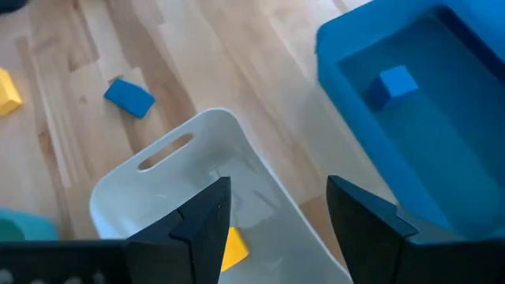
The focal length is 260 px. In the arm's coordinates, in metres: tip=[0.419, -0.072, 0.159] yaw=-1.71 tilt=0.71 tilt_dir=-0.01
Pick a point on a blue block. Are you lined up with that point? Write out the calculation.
Blue block: pixel (394, 83)
Going straight down, the gripper lands at: (285, 214)
Error right in the picture ≈ 0.119 m
Error up in the picture ≈ 0.127 m
Picture right, in the arm's axes = (cos(yaw), sin(yaw)) = (cos(-1.71), sin(-1.71)) = (-0.139, -0.990)
Picture up, in the arm's axes = (-sin(yaw), cos(yaw)) = (0.990, -0.139)
Move = error right * picture right + error up * picture up = 0.119 * (-0.139, -0.990) + 0.127 * (0.990, -0.139) = (0.109, -0.135) m
Target = tip + move = (0.419, -0.072) + (0.109, -0.135) = (0.528, -0.207) m
Distance to move = sqrt(0.109^2 + (-0.135)^2) = 0.174 m
Lined up (within 0.02 m)? 0.174 >= 0.02, so no
